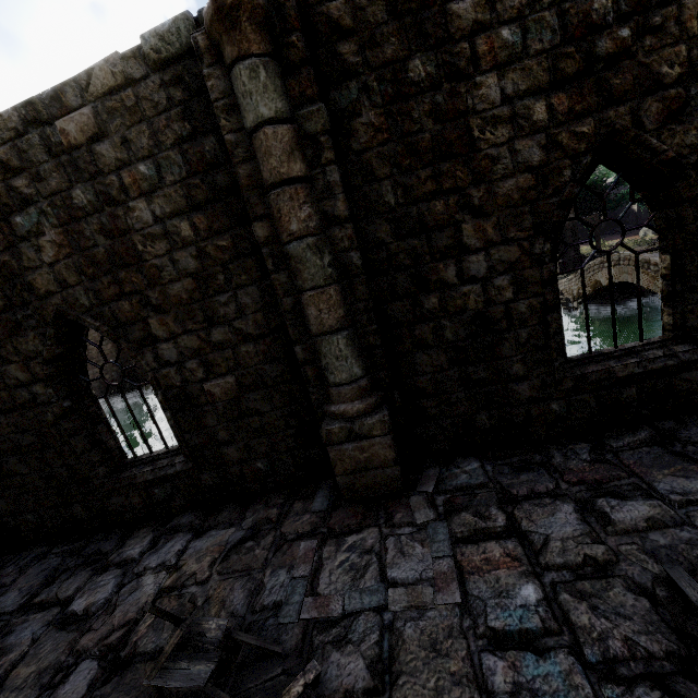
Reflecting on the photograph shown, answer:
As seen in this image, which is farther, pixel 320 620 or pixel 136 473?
pixel 136 473

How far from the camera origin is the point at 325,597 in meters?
4.03

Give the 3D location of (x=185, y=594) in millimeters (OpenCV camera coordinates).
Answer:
(-2221, 3350, 4754)

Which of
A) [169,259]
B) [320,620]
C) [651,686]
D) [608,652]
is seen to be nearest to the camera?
[651,686]

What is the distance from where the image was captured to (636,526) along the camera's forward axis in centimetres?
385

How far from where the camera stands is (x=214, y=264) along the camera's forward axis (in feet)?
17.3

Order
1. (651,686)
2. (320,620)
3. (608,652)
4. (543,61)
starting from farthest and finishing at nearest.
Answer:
(543,61) → (320,620) → (608,652) → (651,686)

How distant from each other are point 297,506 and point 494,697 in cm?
361

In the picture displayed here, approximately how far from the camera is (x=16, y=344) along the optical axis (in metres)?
5.90

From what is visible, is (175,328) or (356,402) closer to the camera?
(356,402)

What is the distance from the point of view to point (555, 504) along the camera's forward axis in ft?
14.4

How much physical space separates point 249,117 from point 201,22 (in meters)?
1.42

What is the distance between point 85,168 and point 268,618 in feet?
21.1

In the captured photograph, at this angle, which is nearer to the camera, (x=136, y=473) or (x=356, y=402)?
(x=356, y=402)

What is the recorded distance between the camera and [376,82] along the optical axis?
4.45m

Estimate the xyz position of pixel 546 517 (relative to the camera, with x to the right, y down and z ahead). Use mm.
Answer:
(2415, 2056, 4258)

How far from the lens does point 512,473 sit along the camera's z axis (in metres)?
5.11

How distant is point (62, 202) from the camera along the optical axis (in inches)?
202

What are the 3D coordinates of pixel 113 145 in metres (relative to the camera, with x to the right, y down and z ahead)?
(-3.28, -2.84, 4.88)

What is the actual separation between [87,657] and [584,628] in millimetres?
5594

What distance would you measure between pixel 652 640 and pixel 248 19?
707cm

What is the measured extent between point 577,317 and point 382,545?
25.8 meters

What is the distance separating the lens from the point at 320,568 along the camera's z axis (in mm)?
4477
